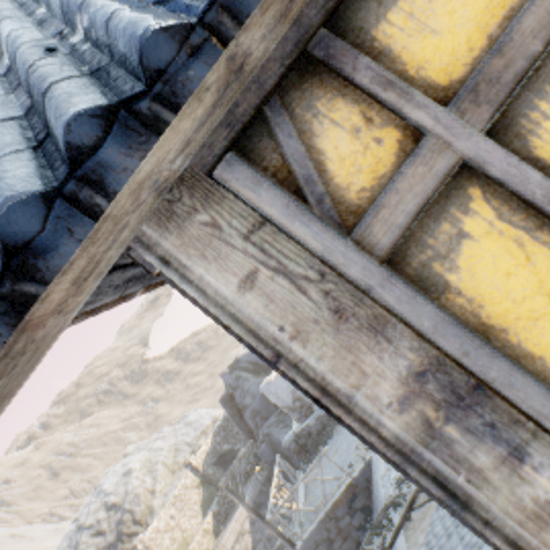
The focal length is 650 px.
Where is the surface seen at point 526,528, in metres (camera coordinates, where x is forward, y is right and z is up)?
(1.67, 0.54, -0.54)

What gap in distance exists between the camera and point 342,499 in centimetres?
2227

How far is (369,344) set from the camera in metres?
1.65

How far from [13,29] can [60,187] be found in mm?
950

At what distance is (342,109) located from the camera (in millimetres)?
1599

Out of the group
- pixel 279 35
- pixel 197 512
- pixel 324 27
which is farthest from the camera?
pixel 197 512

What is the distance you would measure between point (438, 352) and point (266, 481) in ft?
122

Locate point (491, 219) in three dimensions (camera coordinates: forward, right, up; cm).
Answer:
(160, 49, 14)

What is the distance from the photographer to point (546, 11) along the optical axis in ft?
4.98

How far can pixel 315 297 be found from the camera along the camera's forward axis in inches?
64.9

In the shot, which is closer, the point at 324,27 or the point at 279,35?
the point at 279,35

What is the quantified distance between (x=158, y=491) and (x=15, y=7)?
44219 millimetres

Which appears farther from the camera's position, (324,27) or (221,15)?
(324,27)

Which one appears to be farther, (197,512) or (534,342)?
(197,512)

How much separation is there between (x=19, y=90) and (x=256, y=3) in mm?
820

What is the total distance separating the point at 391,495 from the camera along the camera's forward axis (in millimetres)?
17752

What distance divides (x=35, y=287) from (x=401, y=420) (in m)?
0.94

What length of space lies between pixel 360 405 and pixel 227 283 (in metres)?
0.42

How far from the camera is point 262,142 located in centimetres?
162

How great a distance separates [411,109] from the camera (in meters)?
1.55

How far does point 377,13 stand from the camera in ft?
5.15

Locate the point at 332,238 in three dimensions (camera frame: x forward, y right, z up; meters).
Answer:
(1.60, 0.13, 0.10)

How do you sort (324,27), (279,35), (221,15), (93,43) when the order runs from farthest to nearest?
(324,27) > (279,35) > (93,43) > (221,15)
